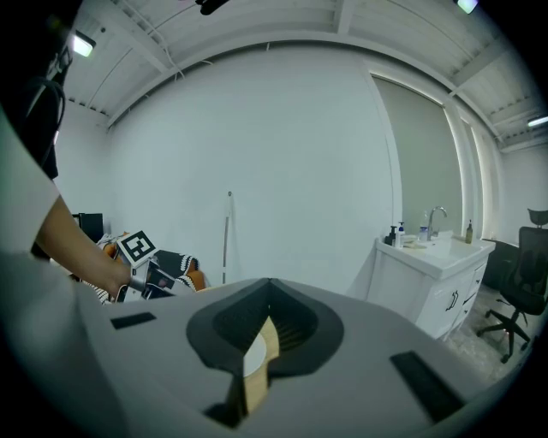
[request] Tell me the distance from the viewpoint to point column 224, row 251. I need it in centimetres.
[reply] 77.8 cm
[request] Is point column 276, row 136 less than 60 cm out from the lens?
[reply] no
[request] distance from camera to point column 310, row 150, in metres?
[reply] 0.738 m
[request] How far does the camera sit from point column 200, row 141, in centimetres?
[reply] 83.4 cm
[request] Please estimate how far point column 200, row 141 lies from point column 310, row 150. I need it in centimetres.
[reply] 81.3 cm
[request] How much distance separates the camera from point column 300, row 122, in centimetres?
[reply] 73.1 cm
